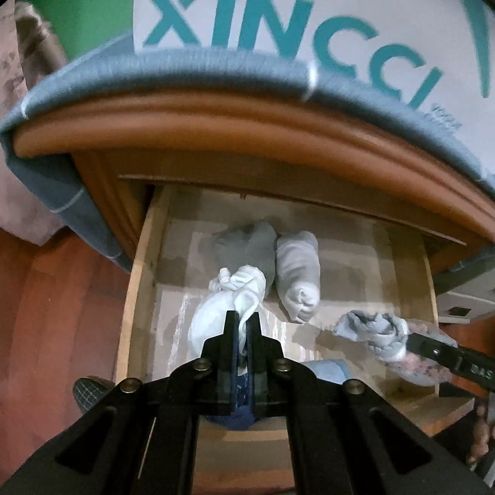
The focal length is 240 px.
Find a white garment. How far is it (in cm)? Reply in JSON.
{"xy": [297, 279], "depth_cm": 23.7}
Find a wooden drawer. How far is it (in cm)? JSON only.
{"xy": [375, 267], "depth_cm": 32.7}
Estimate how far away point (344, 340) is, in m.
0.28
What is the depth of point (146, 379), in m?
0.22
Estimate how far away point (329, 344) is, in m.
0.27
